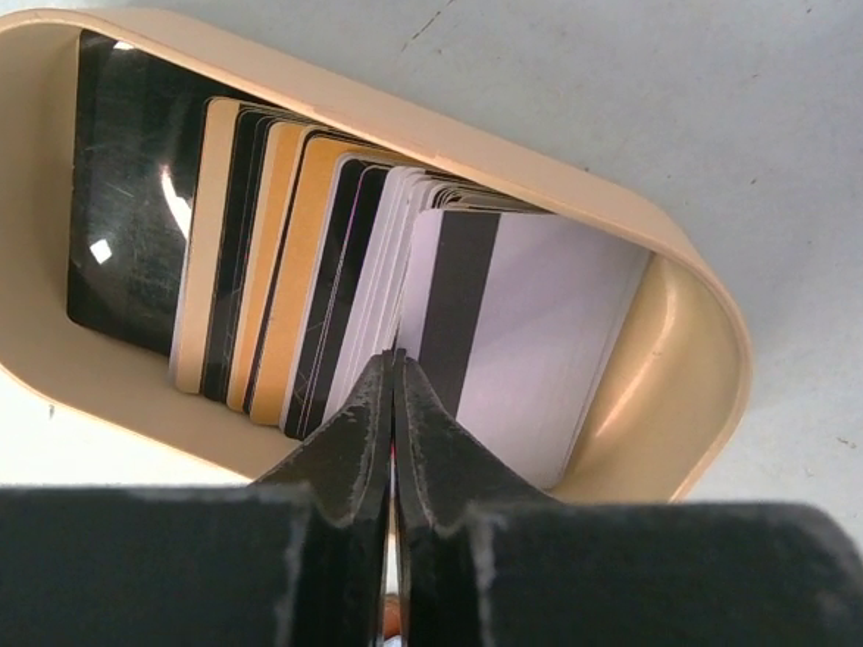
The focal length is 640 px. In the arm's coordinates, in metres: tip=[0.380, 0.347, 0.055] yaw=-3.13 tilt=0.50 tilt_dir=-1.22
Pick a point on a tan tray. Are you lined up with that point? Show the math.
Tan tray: pixel (672, 393)
Spot straight below the gripper: (401, 340)
Offset right in the picture ≈ 0.070 m
Offset up in the picture ≈ -0.014 m
Picture right, in the arm's axes = (cos(yaw), sin(yaw)) = (cos(-3.13), sin(-3.13)) = (-1.000, -0.012)
Picture up, in the arm's axes = (-sin(yaw), cos(yaw)) = (0.012, -1.000)
Move = offset right × picture right + offset up × picture up = 0.070 × (-1.000, -0.012) + (-0.014) × (0.012, -1.000) = (-0.070, 0.013) m
Target = tip + move = (0.380, 0.347) + (-0.070, 0.013) = (0.310, 0.360) m
Length of the move = √((-0.070)² + 0.013²) = 0.071 m
Lined up (within 0.02 m)? 0.071 ≥ 0.02, so no
